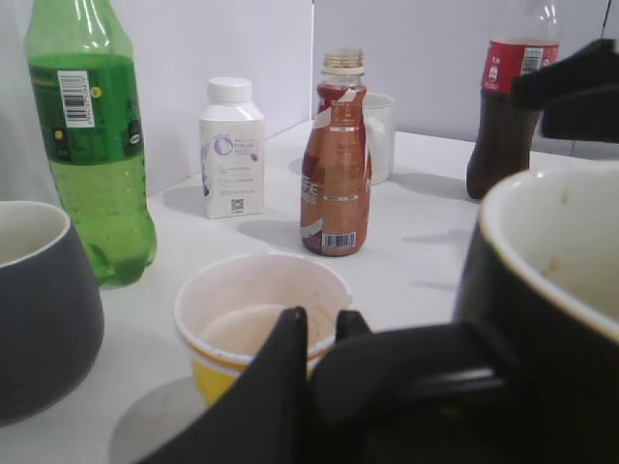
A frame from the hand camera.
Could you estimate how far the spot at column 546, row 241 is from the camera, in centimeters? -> 10.4
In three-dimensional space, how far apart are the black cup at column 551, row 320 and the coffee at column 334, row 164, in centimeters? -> 30.3
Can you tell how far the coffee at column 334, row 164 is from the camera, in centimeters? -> 36.1
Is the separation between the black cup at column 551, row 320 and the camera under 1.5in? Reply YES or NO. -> NO.
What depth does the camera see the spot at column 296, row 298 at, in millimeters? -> 223
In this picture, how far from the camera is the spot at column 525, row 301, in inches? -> 2.6
